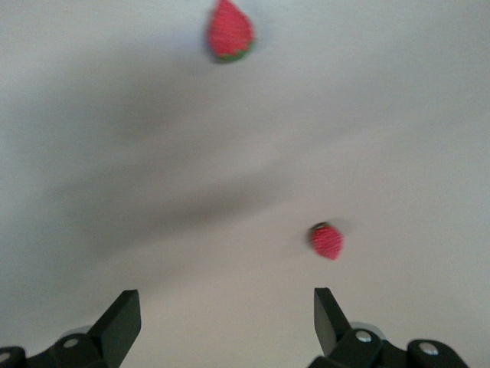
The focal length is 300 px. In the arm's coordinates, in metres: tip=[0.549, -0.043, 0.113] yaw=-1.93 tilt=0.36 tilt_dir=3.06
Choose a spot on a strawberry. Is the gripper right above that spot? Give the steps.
Strawberry: pixel (230, 32)
Where the gripper would land: (219, 192)
Offset right in the picture ≈ 0.013 m
Offset up in the picture ≈ 0.130 m
Picture right, in the arm's axes = (cos(yaw), sin(yaw)) = (cos(-1.93), sin(-1.93)) = (-0.352, -0.936)
Picture up, in the arm's axes = (-sin(yaw), cos(yaw)) = (0.936, -0.352)
Move = offset right × picture right + offset up × picture up = 0.013 × (-0.352, -0.936) + 0.130 × (0.936, -0.352) = (0.117, -0.058) m
New position = tip + move = (0.549, -0.043) + (0.117, -0.058) = (0.666, -0.101) m
Length of the move = √(0.117² + (-0.058)²) = 0.131 m
Lined up (within 0.02 m)? 0.131 ≥ 0.02, so no
